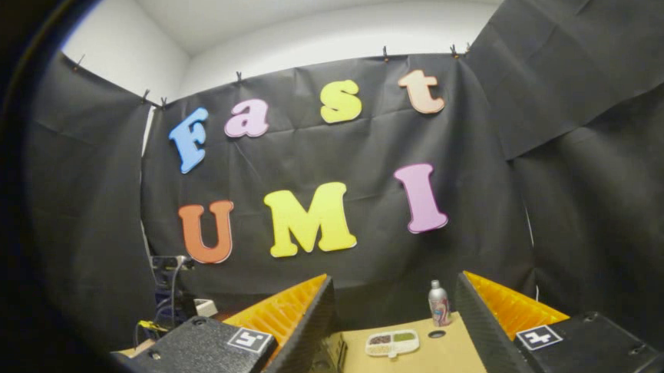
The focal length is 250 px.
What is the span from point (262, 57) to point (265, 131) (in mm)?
1091

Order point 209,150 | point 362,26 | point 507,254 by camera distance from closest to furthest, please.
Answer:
point 507,254 → point 209,150 → point 362,26

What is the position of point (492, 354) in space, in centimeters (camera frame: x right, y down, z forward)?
(6.7, 9.2, 7.1)

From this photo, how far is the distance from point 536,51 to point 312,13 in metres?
2.008

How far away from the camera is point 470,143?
94.8 centimetres

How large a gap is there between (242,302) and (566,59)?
5.215ft

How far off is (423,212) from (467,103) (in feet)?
2.061

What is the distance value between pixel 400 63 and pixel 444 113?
395 millimetres

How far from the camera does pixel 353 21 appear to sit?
1.623 m

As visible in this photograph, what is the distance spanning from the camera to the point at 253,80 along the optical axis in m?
1.168

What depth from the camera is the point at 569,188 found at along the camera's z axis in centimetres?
53.7

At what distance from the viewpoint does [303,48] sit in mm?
1639

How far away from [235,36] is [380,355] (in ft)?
9.182

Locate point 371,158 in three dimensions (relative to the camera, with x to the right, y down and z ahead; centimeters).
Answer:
(16.1, -13.2, 101.5)

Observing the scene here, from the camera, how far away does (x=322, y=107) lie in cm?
108.6

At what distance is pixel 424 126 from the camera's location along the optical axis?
1005mm

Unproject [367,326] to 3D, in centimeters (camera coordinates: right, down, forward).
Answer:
(10.7, 64.6, 85.3)

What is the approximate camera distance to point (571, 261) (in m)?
0.537

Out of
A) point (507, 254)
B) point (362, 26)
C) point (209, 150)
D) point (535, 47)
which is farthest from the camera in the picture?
point (362, 26)

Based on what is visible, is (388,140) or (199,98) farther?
(199,98)

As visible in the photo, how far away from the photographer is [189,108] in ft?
3.833

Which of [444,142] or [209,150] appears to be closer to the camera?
[444,142]

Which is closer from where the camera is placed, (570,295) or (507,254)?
(570,295)
